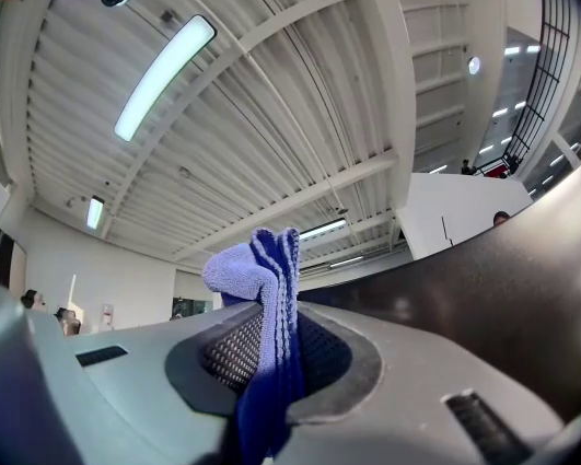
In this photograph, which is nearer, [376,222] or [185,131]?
[185,131]

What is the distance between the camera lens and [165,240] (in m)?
3.406

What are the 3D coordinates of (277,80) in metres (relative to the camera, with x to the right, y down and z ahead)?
(-0.097, -1.365, 1.142)

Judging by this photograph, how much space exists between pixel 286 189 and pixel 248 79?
162.5cm

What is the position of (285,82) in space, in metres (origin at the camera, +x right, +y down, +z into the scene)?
(-0.028, -1.360, 1.169)

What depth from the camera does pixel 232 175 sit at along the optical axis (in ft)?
6.874

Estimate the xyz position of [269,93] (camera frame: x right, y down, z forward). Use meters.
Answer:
(-0.175, -1.290, 1.233)

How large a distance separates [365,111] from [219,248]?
4.060m

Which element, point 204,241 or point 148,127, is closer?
point 148,127

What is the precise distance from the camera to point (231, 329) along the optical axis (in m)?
0.068

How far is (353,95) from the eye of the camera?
52.45 inches

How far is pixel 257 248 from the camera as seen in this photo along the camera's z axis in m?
0.106

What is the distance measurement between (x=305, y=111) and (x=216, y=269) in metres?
1.874

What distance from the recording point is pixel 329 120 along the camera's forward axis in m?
1.581

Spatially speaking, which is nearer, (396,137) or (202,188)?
(396,137)

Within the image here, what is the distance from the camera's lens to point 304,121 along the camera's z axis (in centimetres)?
156.9

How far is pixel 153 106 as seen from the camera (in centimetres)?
103.9

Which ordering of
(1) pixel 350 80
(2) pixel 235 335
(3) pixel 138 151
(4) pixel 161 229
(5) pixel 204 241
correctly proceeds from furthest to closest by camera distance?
(5) pixel 204 241 → (4) pixel 161 229 → (3) pixel 138 151 → (1) pixel 350 80 → (2) pixel 235 335

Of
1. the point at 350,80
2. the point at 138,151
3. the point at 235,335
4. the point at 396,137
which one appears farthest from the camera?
the point at 396,137

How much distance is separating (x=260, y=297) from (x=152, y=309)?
514.5cm

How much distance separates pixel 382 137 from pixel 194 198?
289.6 cm

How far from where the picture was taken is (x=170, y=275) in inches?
157.63

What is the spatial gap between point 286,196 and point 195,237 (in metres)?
2.431
